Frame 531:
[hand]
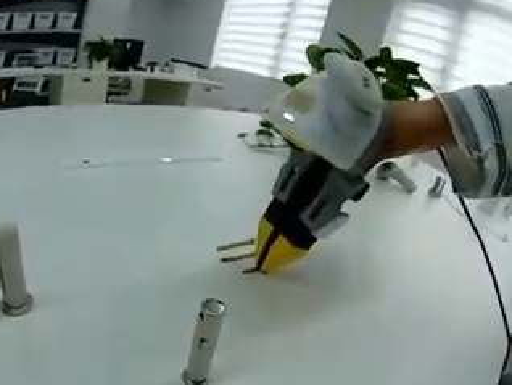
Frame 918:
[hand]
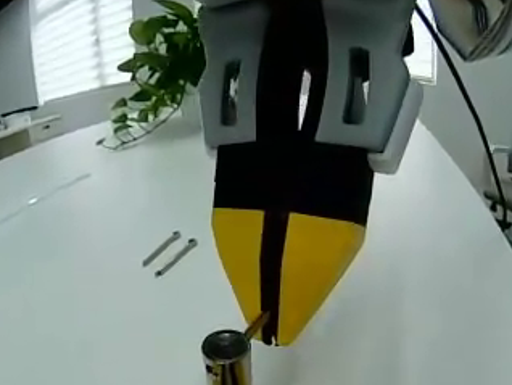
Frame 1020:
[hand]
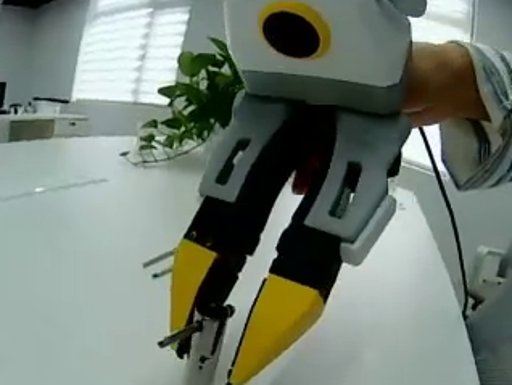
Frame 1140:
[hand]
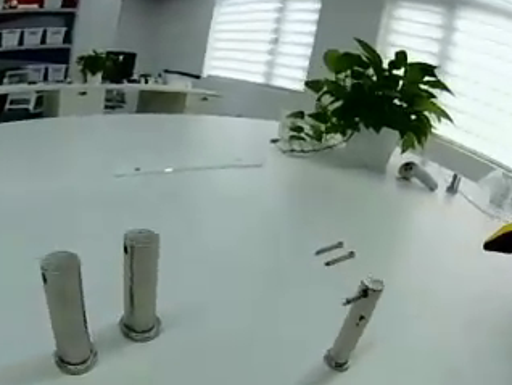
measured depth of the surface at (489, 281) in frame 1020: 5.1 ft
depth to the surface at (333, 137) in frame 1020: 0.5 ft
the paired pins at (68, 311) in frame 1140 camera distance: 0.4 ft
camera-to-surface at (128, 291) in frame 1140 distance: 0.6 ft
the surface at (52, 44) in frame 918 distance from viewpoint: 10.5 ft
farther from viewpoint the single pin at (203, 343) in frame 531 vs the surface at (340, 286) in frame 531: The surface at (340, 286) in frame 531
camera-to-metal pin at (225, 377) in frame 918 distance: 0.3 ft
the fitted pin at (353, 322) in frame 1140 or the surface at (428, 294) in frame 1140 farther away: The surface at (428, 294) in frame 1140
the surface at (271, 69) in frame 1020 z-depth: 0.5 ft
